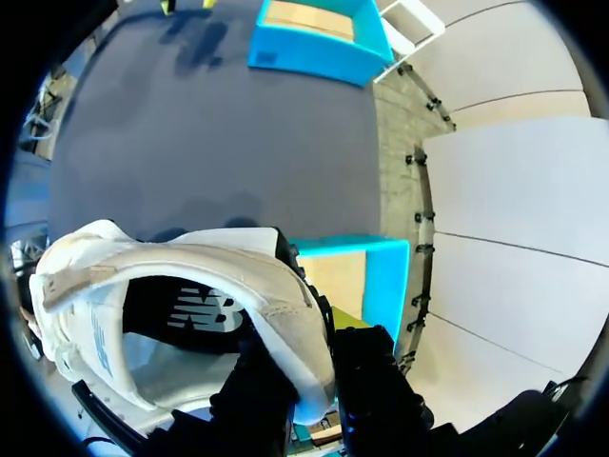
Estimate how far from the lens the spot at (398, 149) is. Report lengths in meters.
1.443 meters, roughly.

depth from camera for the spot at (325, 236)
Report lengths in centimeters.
Depth: 43.9 centimeters.

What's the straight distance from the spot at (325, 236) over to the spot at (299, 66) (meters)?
I'd say 0.408 meters.

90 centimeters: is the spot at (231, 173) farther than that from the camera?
No.

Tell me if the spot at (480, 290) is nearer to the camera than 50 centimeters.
No.

